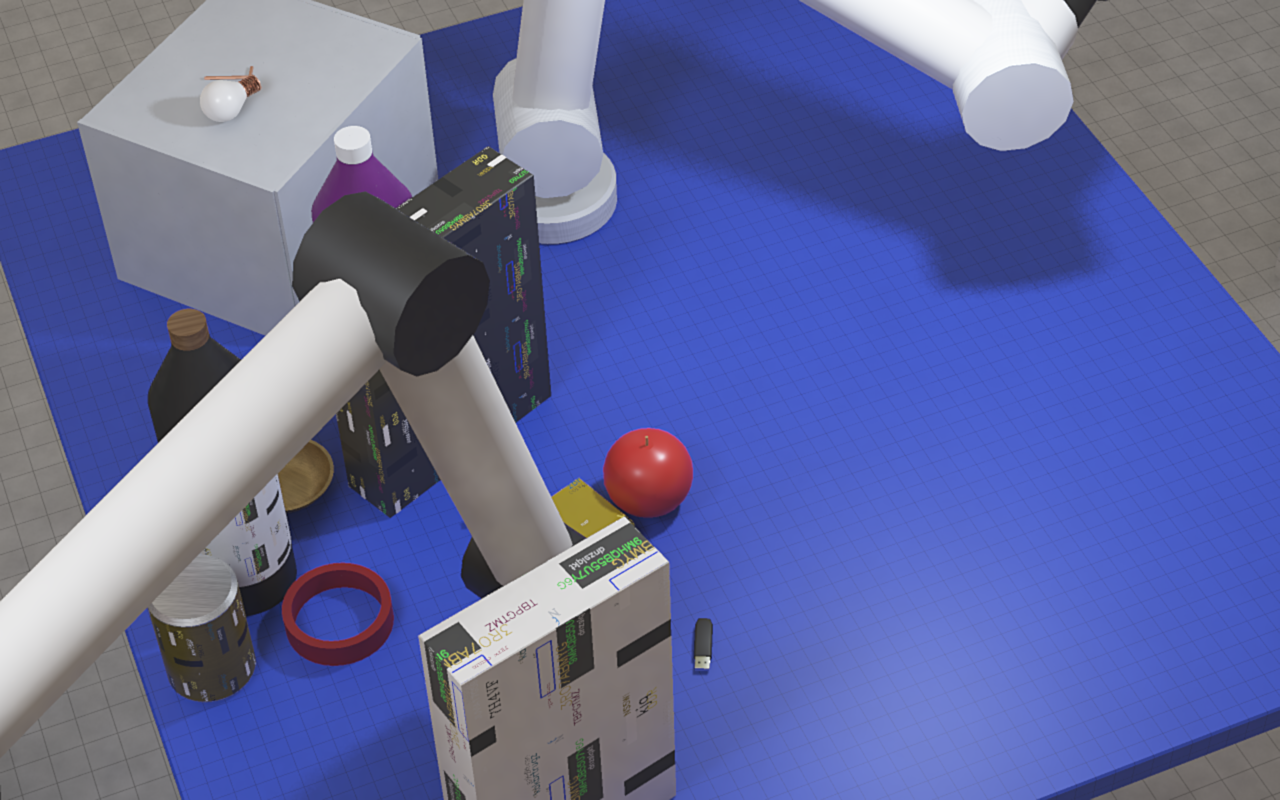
Query: If I'm looking through this camera, how far away is the can at (204, 632)? [m] Return JSON.
Result: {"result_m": 1.91}
Query: From the camera, how far is the bulb at (227, 97)? [m] Return JSON.
Result: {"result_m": 2.15}
Query: Figure out whether point (1210, 251) or the box at (560, 680) is nearer the camera. Return JSON.
Result: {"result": "box at (560, 680)"}
Query: Camera distance of point (593, 206)? [m] Return JSON.
Result: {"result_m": 2.33}
Query: Please report the distance between the lens and point (425, 118). [m] Return JSON.
Result: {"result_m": 2.32}
